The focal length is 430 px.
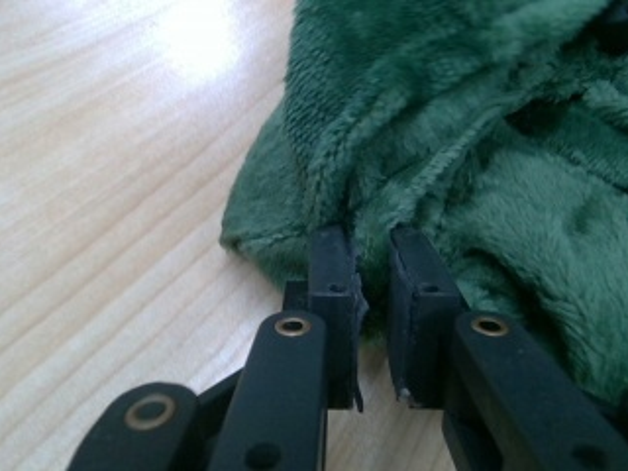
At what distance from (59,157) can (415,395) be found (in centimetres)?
14.5

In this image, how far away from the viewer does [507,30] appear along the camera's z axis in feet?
0.403

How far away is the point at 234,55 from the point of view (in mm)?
181

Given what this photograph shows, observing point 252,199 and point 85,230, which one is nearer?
point 252,199

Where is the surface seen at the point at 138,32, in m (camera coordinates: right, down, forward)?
(-0.077, -0.090, 0.188)

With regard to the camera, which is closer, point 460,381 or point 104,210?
point 460,381

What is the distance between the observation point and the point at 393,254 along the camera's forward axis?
0.295 ft

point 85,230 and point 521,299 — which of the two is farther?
point 85,230

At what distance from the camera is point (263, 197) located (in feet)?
0.375

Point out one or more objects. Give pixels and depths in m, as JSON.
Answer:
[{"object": "cloth", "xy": [493, 167], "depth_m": 0.119}]

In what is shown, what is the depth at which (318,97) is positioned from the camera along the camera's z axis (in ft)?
0.347

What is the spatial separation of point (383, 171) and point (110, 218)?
0.092 m

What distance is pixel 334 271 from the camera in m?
0.083

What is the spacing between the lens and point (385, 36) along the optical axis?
4.23 inches

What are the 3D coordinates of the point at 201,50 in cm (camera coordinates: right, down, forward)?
(-4.8, -8.0, 18.3)

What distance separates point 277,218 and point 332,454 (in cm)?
6.2

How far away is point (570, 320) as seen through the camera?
0.087 meters

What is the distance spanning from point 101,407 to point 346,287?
80mm
